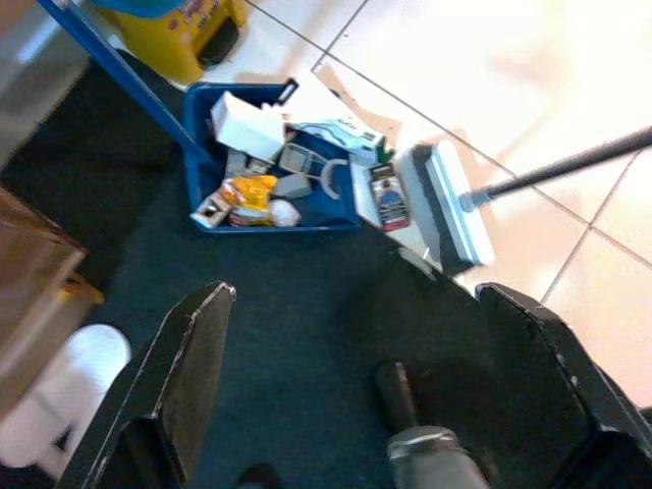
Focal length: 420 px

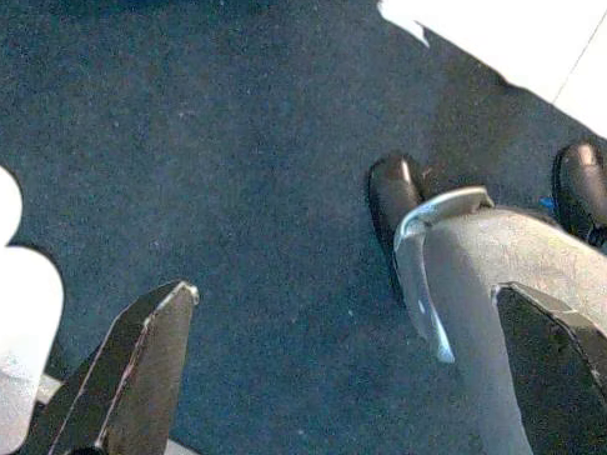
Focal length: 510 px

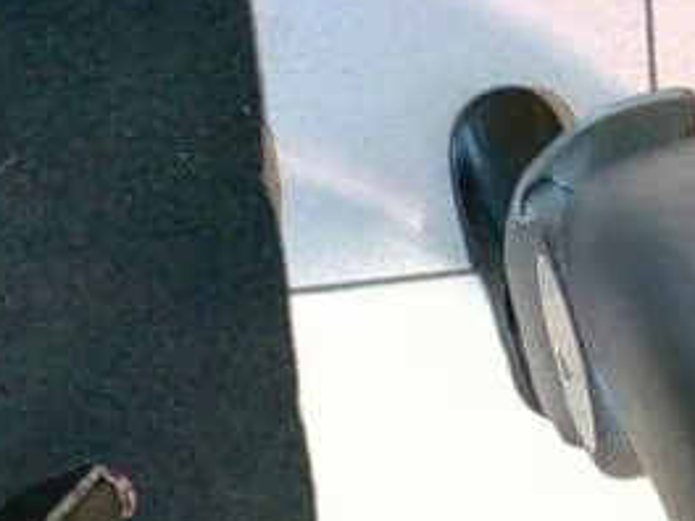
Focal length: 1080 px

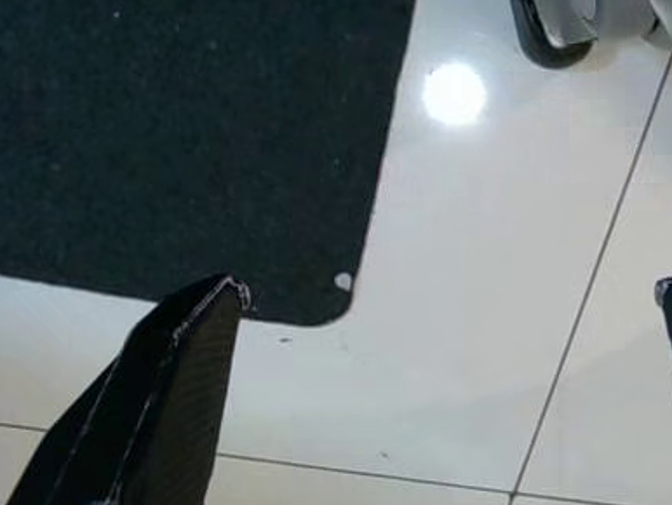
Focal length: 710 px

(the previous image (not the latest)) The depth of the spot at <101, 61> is 62.6 cm.
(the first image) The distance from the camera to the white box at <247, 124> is 67.2 cm.
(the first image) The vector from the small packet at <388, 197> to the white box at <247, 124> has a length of 27.3 cm.
